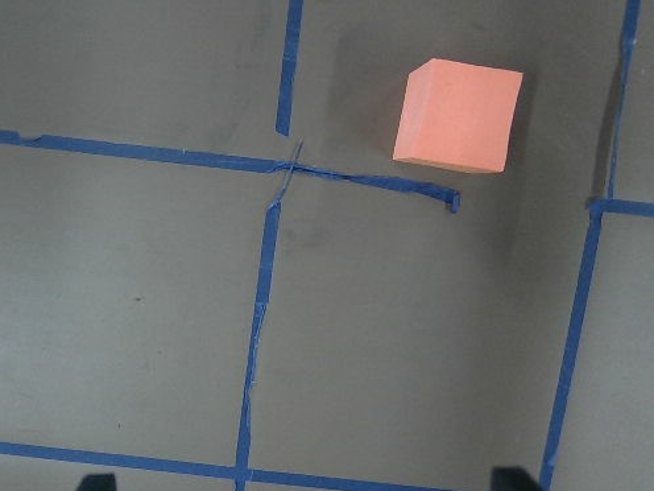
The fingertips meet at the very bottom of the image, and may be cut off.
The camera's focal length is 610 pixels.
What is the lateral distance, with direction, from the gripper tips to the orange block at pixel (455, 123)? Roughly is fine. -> Right 11 centimetres
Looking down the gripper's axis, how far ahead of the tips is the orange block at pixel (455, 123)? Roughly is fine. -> ~24 centimetres
